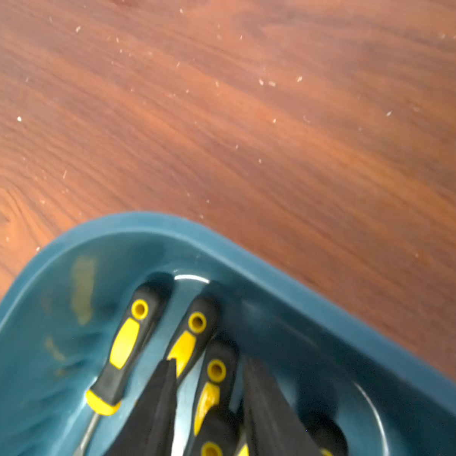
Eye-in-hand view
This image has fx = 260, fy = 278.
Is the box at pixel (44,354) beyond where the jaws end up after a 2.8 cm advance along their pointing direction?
no
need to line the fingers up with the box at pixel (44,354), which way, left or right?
left
